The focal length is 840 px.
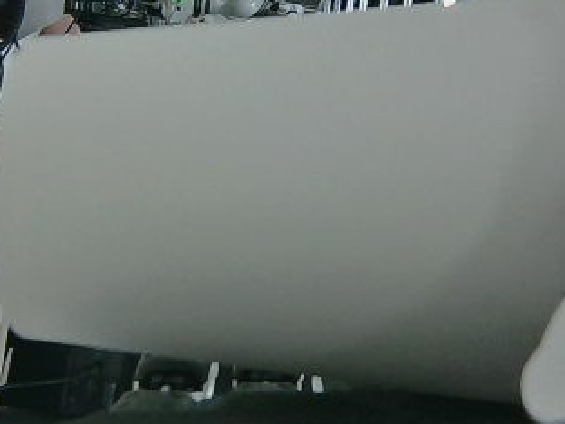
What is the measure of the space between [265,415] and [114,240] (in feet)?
0.13

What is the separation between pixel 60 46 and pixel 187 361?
0.178ft

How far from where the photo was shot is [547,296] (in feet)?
0.36

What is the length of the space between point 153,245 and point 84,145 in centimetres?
1.8

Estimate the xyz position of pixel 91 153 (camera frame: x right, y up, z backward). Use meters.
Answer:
(-0.028, 0.009, -0.122)

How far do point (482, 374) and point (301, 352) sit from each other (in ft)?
0.09

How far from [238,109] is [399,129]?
23 mm

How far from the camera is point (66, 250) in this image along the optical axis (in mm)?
125

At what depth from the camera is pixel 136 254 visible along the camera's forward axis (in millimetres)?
122

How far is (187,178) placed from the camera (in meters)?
0.12

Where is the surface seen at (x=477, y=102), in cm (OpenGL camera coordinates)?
(2.6, 1.4, -11.0)

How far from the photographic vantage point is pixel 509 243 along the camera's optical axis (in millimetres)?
108

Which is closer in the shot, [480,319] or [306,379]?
[480,319]

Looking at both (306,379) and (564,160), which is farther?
(306,379)

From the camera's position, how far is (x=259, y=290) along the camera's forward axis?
120mm

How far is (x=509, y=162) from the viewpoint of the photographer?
107 millimetres

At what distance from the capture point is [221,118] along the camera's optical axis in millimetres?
119

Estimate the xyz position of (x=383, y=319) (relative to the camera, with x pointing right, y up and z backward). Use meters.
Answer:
(0.014, -0.015, -0.117)

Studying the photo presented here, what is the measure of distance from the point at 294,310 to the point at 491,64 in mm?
44

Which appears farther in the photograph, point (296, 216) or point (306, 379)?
point (306, 379)

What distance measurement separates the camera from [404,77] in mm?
115
